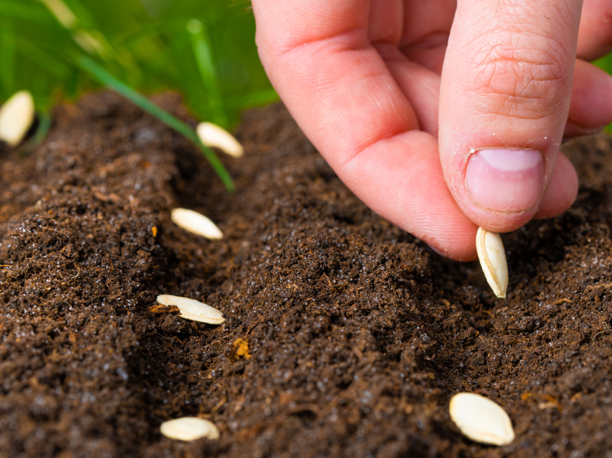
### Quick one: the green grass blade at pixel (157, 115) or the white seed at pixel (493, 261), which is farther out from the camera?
the green grass blade

